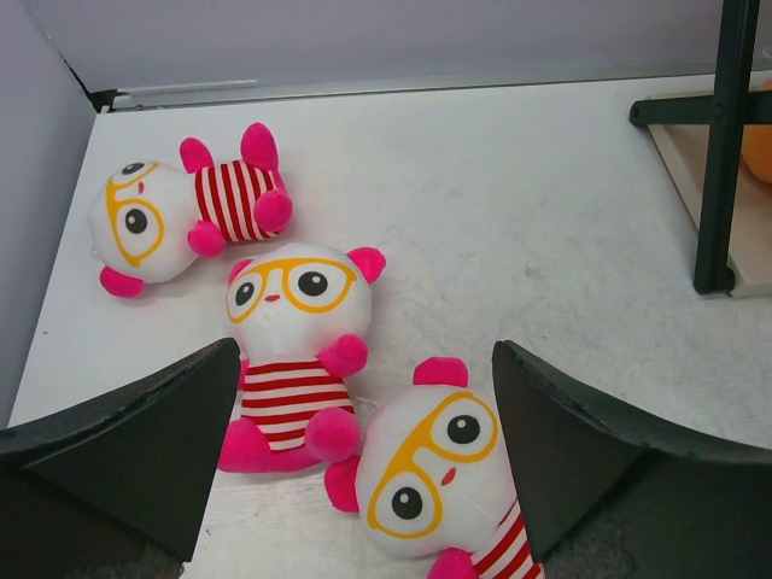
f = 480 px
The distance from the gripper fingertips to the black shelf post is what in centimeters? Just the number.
40.4
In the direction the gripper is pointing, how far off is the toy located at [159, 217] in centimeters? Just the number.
22.7
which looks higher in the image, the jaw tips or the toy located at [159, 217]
the toy located at [159, 217]
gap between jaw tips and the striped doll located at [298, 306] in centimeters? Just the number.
21.0
